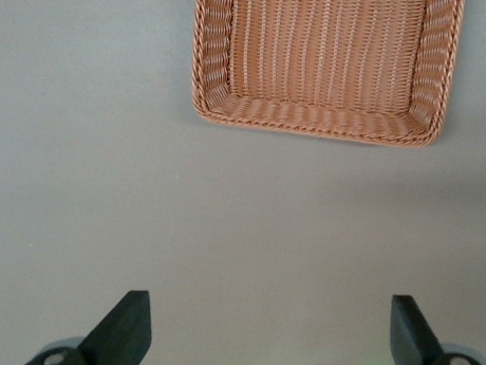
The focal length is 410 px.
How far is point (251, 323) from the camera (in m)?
0.705
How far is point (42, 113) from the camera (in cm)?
65.0
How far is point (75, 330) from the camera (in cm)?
73.5
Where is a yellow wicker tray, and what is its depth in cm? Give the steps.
Position in the image: (325, 38)
Edge pixels: (196, 26), (454, 53)
Apparent size = sqrt((454 - 196)^2 + (53 - 26)^2) = 259 px
Physical size: about 34.1 cm
Distance = focal length * physical size / apparent size = 410 * 34.1 / 259 = 54.0 cm
